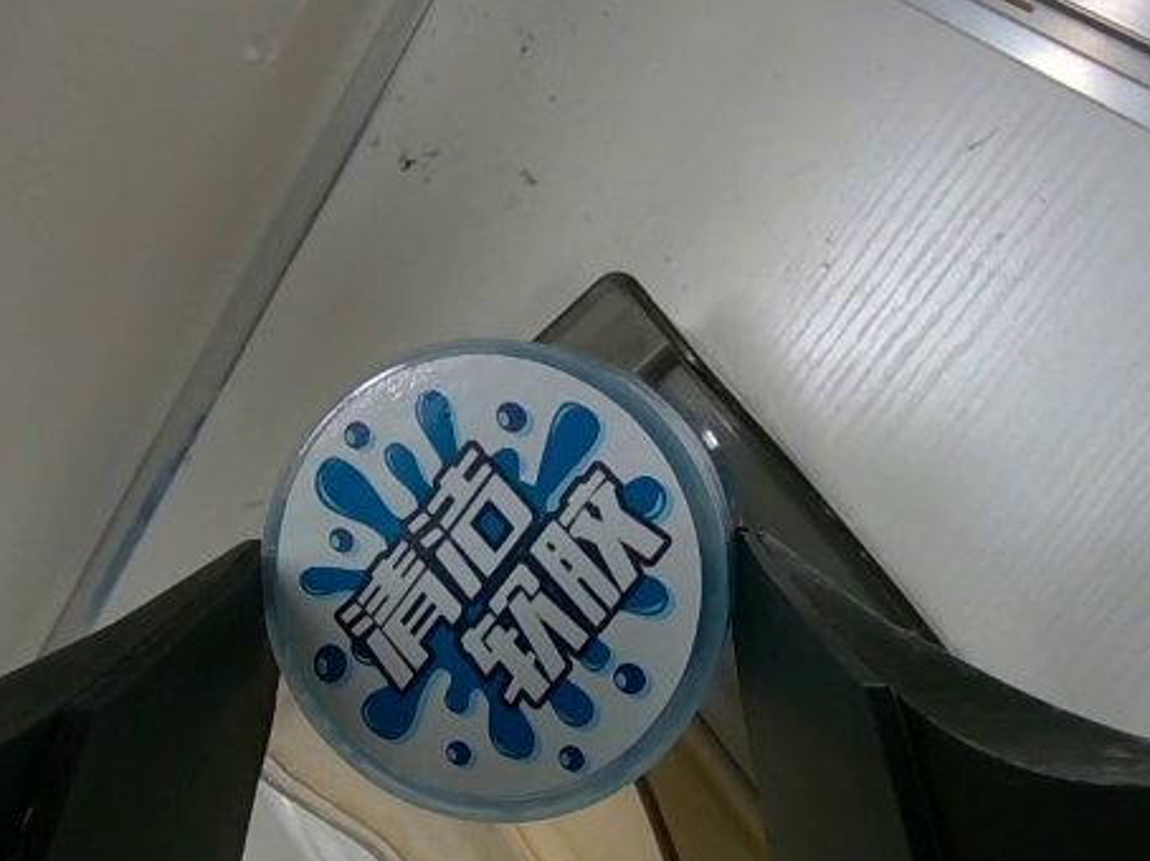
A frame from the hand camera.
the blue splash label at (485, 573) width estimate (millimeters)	58
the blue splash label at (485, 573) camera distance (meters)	0.130
